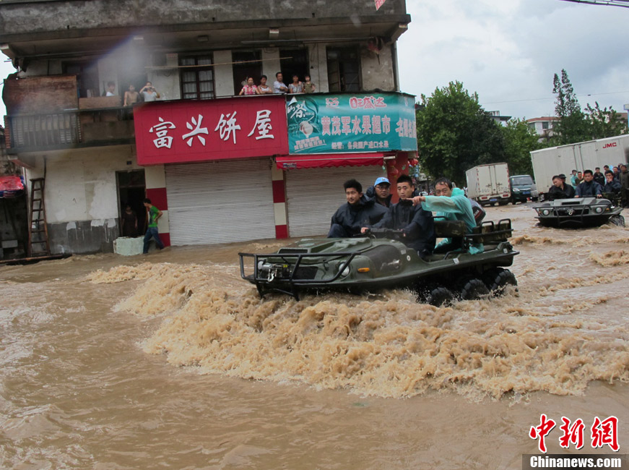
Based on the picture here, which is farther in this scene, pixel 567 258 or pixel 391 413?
pixel 567 258

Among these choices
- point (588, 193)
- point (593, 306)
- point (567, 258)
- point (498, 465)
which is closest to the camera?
point (498, 465)

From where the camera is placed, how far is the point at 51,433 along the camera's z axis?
4238 millimetres

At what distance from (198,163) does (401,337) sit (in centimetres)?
1305

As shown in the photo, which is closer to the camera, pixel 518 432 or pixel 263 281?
pixel 518 432

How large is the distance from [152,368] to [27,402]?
1.16 metres

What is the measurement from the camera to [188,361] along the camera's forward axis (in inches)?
227

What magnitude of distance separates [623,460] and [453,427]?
998 millimetres

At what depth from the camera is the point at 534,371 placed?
4520mm

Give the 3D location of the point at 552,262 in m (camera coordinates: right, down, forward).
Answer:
(4.55, 0.52, 11.23)

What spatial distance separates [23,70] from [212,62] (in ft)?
18.2

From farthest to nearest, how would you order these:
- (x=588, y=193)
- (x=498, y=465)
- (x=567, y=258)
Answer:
1. (x=588, y=193)
2. (x=567, y=258)
3. (x=498, y=465)

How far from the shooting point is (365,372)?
15.9 feet

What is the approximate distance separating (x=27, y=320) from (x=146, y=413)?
4.49m

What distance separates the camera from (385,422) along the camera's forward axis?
401 cm

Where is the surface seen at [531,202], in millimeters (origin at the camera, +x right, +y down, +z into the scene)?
(12764, -1893, 34531)

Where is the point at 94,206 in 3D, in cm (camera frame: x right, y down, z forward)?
(-662, -86, 1767)

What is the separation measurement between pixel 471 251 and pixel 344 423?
13.6 ft

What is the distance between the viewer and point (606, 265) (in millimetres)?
10297

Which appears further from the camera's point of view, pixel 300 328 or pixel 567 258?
pixel 567 258

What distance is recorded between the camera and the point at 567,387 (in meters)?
4.21

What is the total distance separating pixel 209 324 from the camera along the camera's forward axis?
250 inches

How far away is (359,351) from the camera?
16.6 ft
